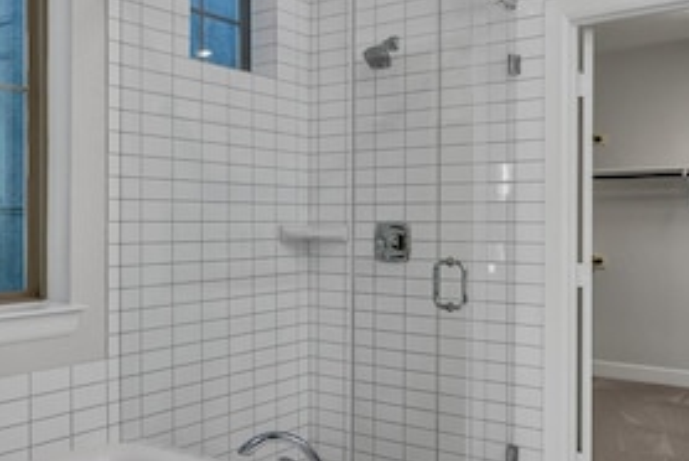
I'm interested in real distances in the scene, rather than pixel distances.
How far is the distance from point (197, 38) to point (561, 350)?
1723 mm

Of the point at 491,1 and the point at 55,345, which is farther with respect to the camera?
the point at 491,1

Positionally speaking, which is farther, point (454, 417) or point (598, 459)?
point (598, 459)

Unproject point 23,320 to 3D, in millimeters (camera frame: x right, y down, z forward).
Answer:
(-979, 278, 2269)

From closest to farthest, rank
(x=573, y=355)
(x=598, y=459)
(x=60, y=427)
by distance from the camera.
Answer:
(x=60, y=427)
(x=573, y=355)
(x=598, y=459)

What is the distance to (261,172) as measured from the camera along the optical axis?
107 inches

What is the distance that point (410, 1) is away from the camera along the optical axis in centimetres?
255

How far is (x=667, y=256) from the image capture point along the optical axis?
5.76m

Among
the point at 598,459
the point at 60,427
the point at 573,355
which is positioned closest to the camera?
the point at 60,427

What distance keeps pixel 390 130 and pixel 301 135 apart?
12.8 inches

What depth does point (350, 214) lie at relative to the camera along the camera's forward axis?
8.08 feet

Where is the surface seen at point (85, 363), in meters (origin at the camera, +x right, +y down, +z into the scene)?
(-0.86, 0.44, 2.47)

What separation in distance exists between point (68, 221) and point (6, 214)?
197 millimetres

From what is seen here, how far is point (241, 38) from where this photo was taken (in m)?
2.78

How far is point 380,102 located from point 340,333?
30.8 inches

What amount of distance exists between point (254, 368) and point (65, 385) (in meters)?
0.70

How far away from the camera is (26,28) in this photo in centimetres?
249

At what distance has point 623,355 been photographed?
5.96 metres

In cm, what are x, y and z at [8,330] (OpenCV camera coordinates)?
(-101, 30, 223)

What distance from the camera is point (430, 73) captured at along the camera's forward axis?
2.63 meters

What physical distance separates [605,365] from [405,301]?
4.02m

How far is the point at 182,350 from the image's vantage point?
2.70m

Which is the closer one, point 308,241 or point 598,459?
point 308,241
